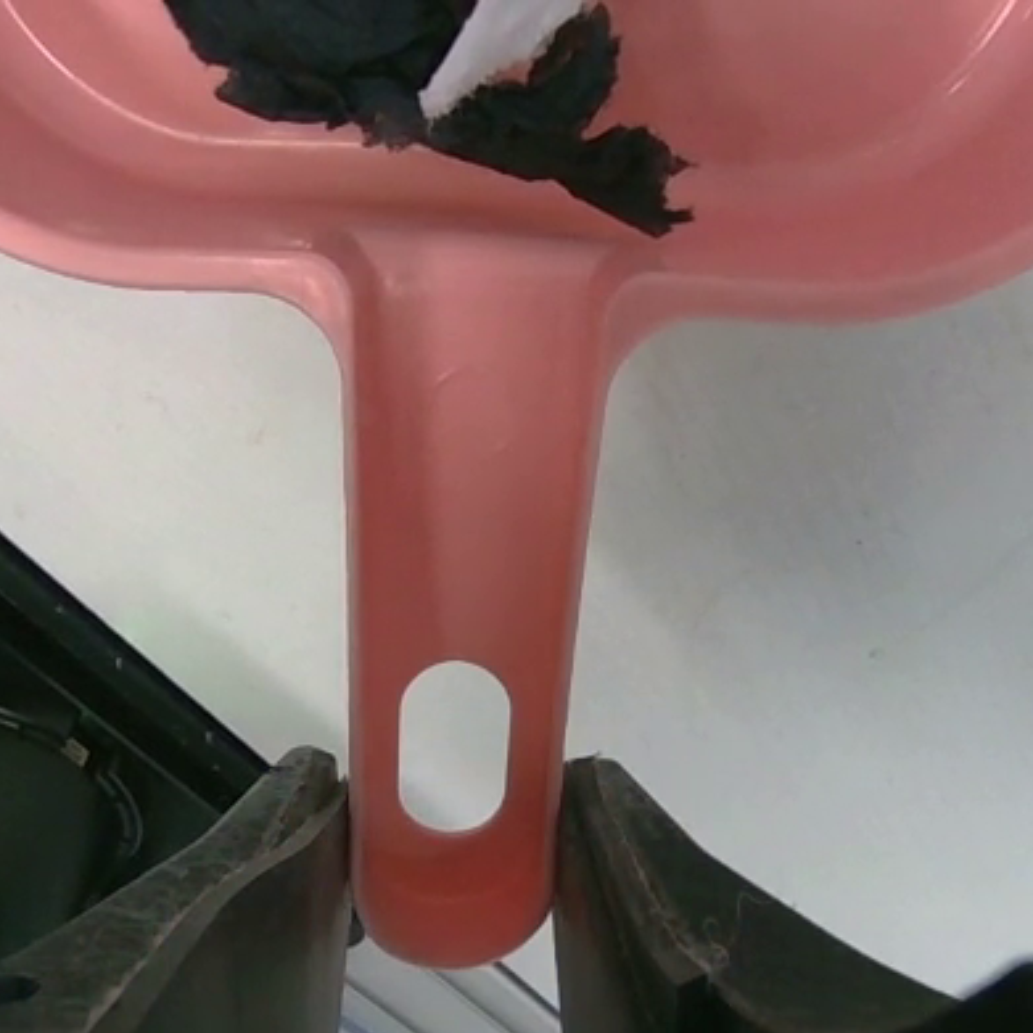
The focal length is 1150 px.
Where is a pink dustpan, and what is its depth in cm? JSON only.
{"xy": [912, 138], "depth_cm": 12.5}
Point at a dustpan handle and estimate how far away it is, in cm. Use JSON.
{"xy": [476, 310], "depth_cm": 11.2}
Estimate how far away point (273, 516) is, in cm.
21.5
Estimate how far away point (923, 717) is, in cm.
23.3
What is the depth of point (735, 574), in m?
0.21
